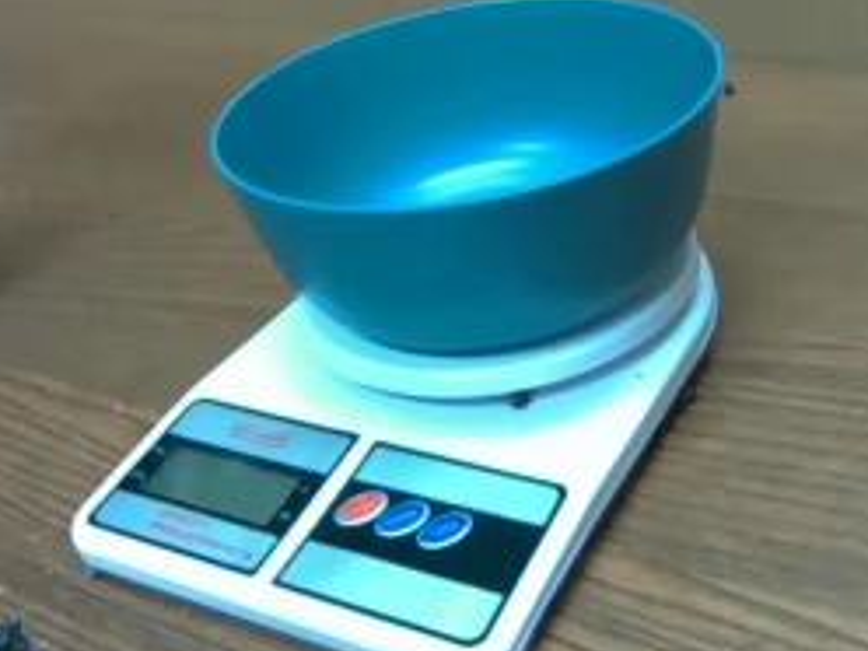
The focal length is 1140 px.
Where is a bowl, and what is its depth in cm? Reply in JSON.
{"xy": [460, 159], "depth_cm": 45.3}
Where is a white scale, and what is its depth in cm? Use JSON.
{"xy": [358, 495], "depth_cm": 33.6}
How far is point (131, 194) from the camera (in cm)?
58.8
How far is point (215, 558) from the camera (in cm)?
32.5
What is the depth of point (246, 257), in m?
0.513
